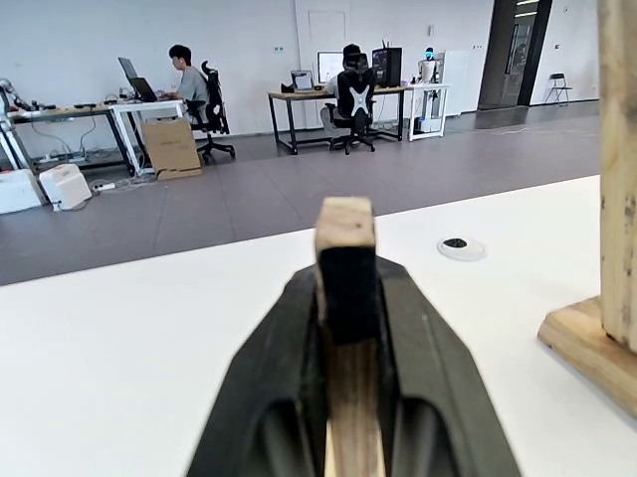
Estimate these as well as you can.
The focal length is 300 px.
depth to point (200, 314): 30.3 cm
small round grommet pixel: (460, 247)
